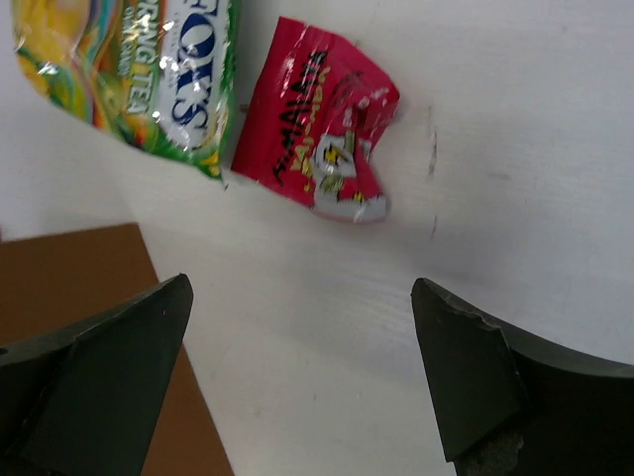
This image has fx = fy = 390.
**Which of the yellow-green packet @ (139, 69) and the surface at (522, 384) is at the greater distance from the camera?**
the yellow-green packet @ (139, 69)

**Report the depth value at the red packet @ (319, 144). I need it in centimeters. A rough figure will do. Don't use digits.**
nineteen centimetres

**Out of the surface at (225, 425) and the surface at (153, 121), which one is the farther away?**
the surface at (225, 425)

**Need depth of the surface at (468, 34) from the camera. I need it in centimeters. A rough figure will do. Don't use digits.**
eighteen centimetres

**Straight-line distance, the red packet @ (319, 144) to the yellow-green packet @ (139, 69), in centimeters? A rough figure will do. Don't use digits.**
eleven centimetres

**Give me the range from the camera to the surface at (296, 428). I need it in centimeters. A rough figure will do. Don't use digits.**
twenty-five centimetres

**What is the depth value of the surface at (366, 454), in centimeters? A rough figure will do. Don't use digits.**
twenty-four centimetres

